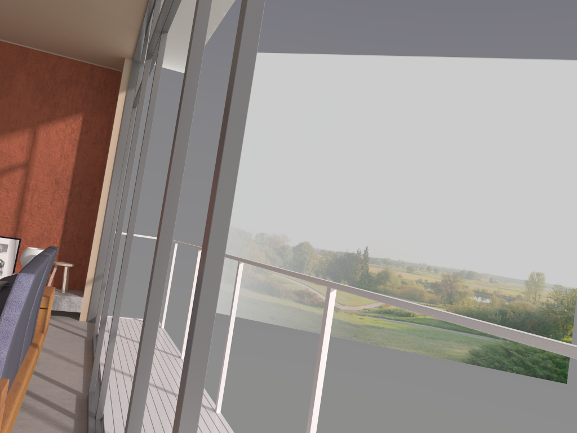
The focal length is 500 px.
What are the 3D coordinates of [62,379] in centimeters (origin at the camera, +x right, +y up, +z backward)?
(-166, -119, -366)

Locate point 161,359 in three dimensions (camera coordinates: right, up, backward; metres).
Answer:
(-1.10, -1.24, -4.33)

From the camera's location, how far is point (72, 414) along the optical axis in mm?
3040

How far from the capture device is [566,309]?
19.3 metres

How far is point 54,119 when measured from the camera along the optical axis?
20.4 feet

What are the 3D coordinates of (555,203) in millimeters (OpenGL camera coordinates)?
(10568, 523, -19750)

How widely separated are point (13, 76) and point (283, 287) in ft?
57.9

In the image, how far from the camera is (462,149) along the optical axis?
828 inches

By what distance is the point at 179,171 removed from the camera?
1356 millimetres

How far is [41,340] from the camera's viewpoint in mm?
3484

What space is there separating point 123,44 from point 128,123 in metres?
0.90

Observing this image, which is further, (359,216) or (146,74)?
(359,216)

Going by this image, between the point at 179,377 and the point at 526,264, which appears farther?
the point at 526,264

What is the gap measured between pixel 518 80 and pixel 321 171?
29.6ft

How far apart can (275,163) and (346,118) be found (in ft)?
12.6

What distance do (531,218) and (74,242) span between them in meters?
18.4

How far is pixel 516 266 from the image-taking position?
1993 centimetres

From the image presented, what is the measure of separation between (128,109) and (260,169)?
17.7 metres

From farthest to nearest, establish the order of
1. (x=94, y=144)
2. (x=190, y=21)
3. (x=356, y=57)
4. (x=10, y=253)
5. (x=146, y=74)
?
(x=356, y=57) > (x=94, y=144) > (x=10, y=253) > (x=190, y=21) > (x=146, y=74)

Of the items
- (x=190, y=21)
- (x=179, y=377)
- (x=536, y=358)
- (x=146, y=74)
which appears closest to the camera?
(x=146, y=74)

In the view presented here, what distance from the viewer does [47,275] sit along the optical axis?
324 centimetres

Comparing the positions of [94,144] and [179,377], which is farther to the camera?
[94,144]

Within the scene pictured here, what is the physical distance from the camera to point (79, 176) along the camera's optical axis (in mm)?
6338
